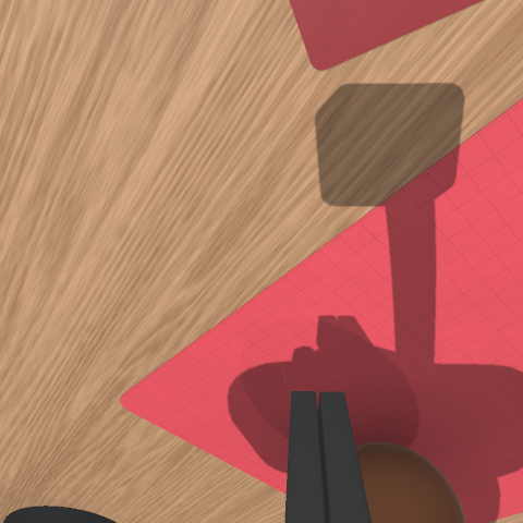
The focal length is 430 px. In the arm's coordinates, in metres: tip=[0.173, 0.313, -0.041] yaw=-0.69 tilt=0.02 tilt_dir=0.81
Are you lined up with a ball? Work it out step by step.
Ball: at (405, 486)
Spot straight below the gripper: (306, 279)
Error right in the image ≈ 0.042 m
Error up in the image ≈ -0.083 m
Image right, in the arm's axes = (cos(yaw), sin(yaw)) = (cos(-0.69), sin(-0.69)) = (0.771, -0.637)
Image up, in the arm's axes = (-sin(yaw), cos(yaw)) = (0.637, 0.771)
Move = error right * image right + error up * image up = 0.042 * (0.771, -0.637) + (-0.083) * (0.637, 0.771) = (-0.020, -0.091) m
New position = tip + move = (0.173, 0.313) + (-0.020, -0.091) = (0.153, 0.222) m
Length of the move = sqrt((-0.020)^2 + (-0.091)^2) = 0.093 m
Lined up (within 0.02 m)? 0.093 >= 0.02, so no
